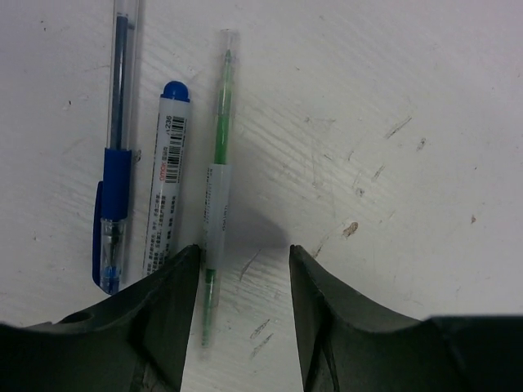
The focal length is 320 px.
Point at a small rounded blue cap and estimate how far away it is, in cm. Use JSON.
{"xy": [175, 90], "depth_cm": 12.3}
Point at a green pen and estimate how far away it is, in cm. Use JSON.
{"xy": [217, 139], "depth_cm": 13.9}
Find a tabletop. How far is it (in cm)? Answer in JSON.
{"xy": [392, 122], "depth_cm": 14.9}
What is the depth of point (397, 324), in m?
0.064
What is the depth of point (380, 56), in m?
0.140
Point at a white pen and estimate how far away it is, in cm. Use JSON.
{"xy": [163, 196], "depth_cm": 13.1}
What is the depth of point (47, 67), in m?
0.122
